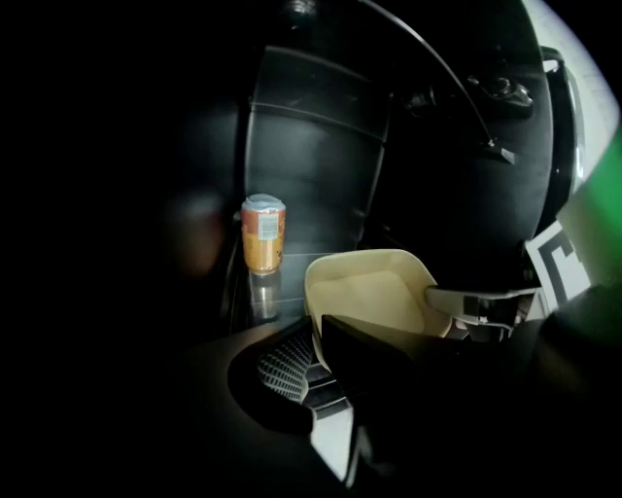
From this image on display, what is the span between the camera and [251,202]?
0.616ft

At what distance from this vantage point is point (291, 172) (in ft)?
0.855

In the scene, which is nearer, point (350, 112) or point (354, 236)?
point (350, 112)

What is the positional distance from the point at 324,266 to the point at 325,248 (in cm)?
21.5

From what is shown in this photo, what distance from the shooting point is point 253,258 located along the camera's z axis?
21.2 centimetres

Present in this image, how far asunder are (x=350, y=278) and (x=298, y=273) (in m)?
0.202

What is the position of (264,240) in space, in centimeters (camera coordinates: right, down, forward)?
(-6.7, -0.7, 20.1)

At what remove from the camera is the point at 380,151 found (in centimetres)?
28.6

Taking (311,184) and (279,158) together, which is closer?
(279,158)

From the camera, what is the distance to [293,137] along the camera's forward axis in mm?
231

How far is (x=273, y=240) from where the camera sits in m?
0.209

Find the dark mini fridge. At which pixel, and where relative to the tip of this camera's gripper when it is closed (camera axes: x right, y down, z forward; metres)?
(311, 145), offset (-0.010, -0.244, 0.136)

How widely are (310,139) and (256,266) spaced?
24.8 cm

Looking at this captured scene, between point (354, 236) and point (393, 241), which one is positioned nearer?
point (393, 241)

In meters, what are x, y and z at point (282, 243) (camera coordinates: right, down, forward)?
(-0.048, -0.004, 0.230)

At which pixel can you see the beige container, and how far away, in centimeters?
[374,292], 15.9 centimeters

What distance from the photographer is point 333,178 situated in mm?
290

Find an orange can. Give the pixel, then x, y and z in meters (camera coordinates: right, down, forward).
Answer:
(263, 234), at (-0.067, -0.015, 0.197)

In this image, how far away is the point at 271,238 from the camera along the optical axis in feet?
0.674

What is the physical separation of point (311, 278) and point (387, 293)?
0.093m
